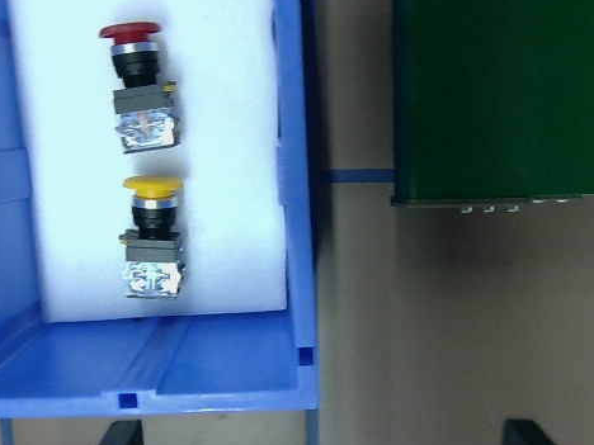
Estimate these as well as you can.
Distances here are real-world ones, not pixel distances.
Tell me the distance between pixel (218, 323) and pixel (216, 27).
0.201 meters.
is the camera less than 0.2 meters away from pixel (164, 121)
Nope.
How far does the camera sit from pixel (154, 221)?
0.392 meters.
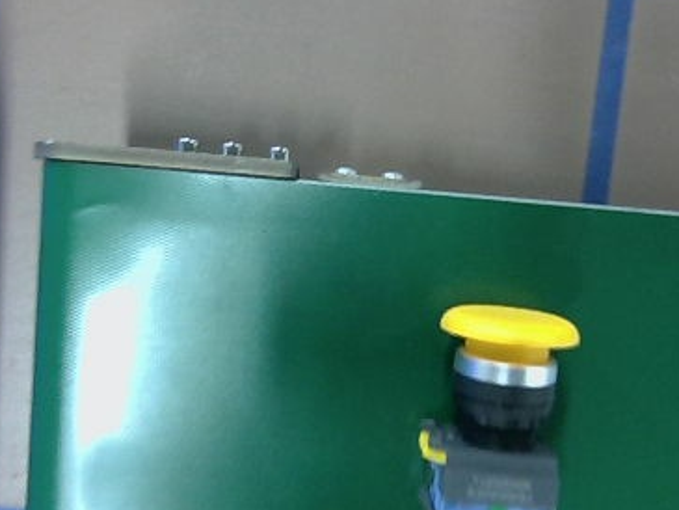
Tell me the distance between pixel (633, 131) and pixel (443, 324).
0.125 meters.
is the camera less than 0.2 meters away from pixel (285, 142)
Nope.
How far does the camera sit from pixel (644, 67)?
0.332 meters.
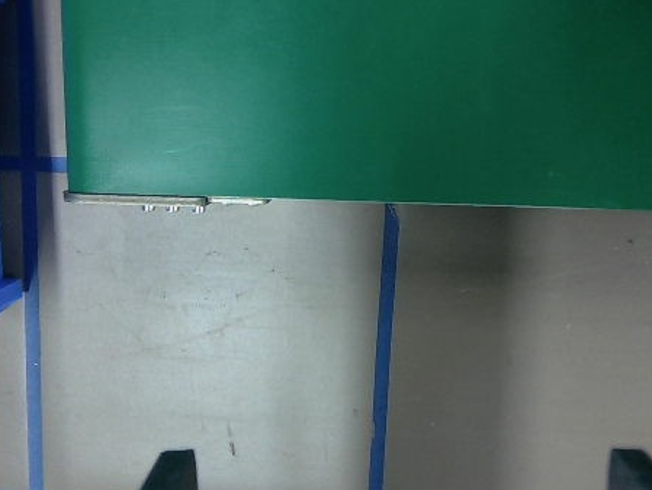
Tell me the distance between pixel (549, 397) and pixel (262, 336).
0.204 meters.
is the camera less than 0.7 meters away from pixel (622, 19)
Yep.
How far does the camera sit from pixel (291, 108)?
0.367 meters.
